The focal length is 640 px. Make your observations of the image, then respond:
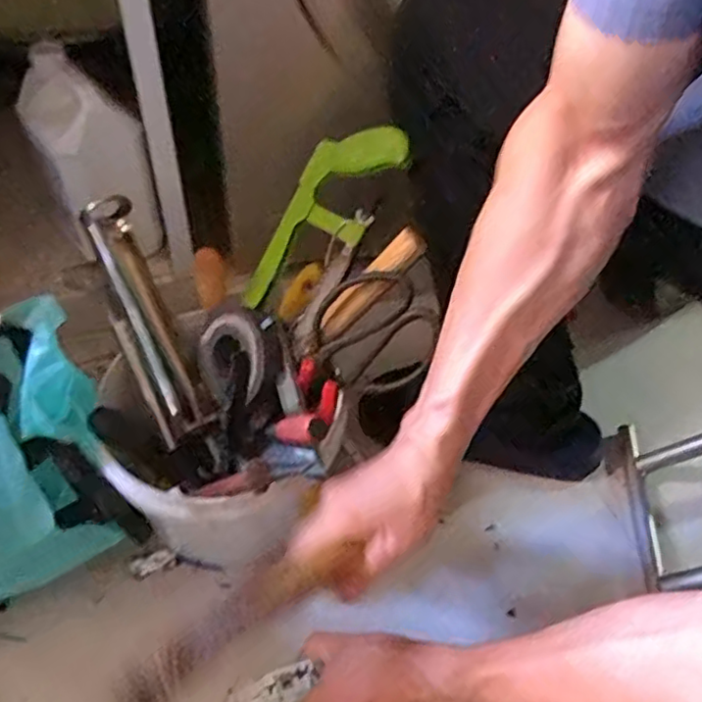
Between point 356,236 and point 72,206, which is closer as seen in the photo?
point 356,236

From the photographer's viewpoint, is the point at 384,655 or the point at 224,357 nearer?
the point at 384,655

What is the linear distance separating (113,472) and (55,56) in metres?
0.485

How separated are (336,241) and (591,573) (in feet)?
1.400

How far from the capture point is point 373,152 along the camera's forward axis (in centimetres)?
59.3

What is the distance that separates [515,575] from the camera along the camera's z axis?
0.656m

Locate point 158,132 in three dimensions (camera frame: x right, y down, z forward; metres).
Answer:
(-0.235, -0.267, 0.776)

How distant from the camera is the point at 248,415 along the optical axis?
60.4 cm

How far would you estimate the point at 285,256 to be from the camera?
0.644m

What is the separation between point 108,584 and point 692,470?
2.229ft

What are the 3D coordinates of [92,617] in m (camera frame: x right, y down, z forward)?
(-0.245, 0.253, 0.603)

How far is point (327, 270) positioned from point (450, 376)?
8.05 inches

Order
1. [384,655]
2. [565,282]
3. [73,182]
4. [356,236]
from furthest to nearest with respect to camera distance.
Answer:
1. [73,182]
2. [356,236]
3. [384,655]
4. [565,282]

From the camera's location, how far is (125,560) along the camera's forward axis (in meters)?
0.634

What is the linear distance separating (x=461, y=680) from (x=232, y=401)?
0.313m

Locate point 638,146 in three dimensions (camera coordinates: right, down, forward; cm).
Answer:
(17.0, -12.1, 37.6)

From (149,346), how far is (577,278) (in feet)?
1.324

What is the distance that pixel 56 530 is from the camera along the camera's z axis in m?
0.512

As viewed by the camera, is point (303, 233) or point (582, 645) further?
point (303, 233)

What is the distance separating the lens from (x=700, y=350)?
2.722 feet

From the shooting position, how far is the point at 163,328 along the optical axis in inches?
25.43

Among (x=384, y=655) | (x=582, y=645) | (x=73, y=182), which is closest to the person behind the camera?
(x=582, y=645)

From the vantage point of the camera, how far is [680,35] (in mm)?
306
